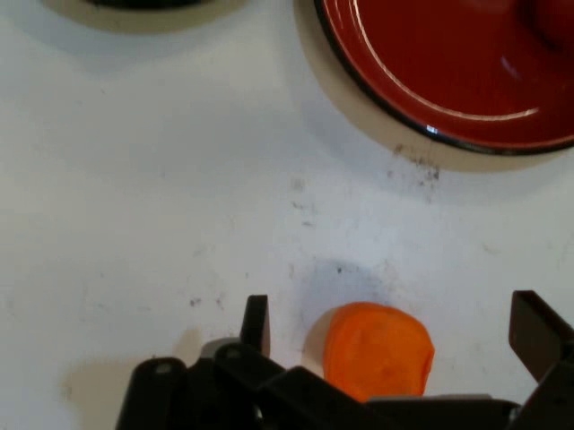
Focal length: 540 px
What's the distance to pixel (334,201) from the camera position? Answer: 35.2 centimeters
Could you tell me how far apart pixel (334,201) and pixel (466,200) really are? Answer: 8.7 centimeters
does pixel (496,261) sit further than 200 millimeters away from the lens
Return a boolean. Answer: true
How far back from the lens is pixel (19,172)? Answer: 34.4 centimeters
